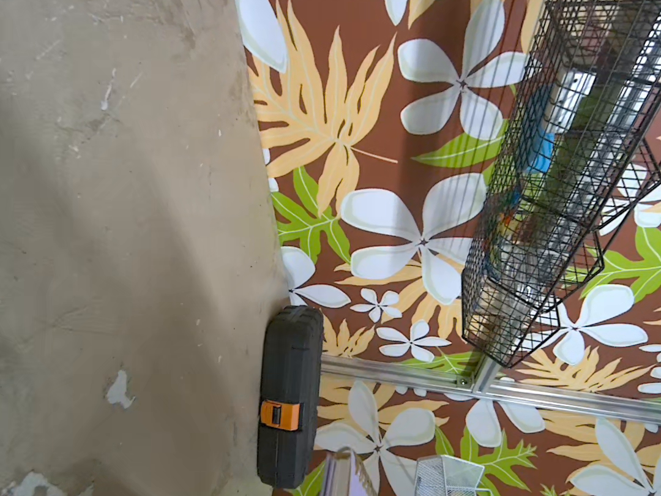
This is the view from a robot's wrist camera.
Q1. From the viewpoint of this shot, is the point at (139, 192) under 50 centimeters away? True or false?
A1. True

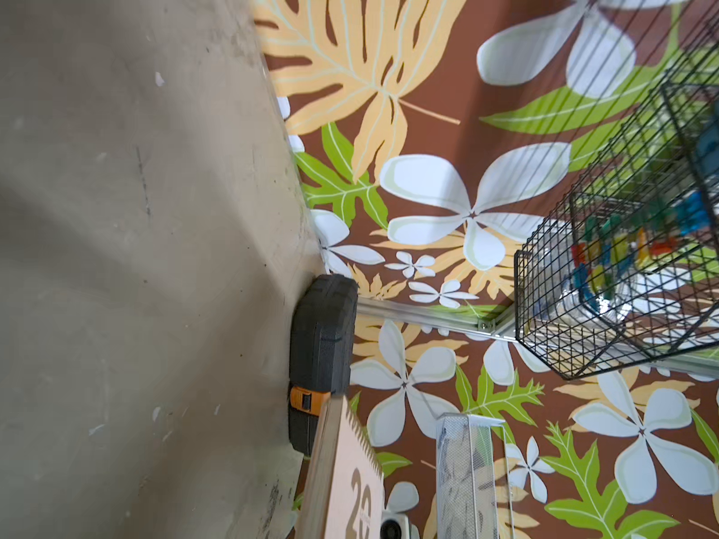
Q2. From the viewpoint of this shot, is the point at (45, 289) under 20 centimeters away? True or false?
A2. True

